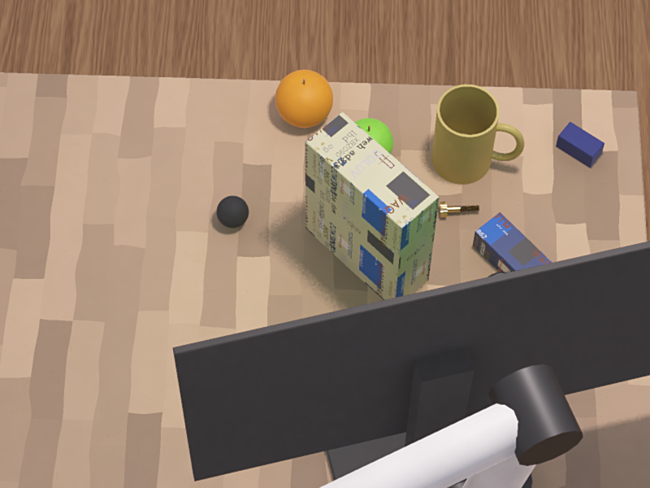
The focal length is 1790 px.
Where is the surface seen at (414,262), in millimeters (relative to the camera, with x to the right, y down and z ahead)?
(104, 21, 2078)

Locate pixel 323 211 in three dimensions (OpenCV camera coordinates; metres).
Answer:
(-0.001, -0.038, 2.114)

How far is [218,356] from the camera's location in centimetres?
168.7

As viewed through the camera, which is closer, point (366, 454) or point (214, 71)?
point (366, 454)

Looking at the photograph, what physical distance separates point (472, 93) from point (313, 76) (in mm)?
203

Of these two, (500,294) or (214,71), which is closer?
(500,294)

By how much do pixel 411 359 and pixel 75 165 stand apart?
24.69 inches

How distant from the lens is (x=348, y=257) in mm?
2149

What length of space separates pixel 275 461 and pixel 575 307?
389mm

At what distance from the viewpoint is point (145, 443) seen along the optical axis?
2.06 metres

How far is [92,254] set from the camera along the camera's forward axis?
2179 millimetres

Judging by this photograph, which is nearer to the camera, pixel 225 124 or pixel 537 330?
pixel 537 330

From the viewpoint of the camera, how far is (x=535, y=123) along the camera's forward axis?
89.46 inches

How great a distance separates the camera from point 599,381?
1.99 meters

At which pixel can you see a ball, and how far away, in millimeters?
(232,211), 2165 millimeters

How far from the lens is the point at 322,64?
341.0cm

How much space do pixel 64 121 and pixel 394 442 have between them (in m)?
0.60

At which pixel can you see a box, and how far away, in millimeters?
[369, 209], 2002 millimeters

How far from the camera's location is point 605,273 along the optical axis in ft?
5.72
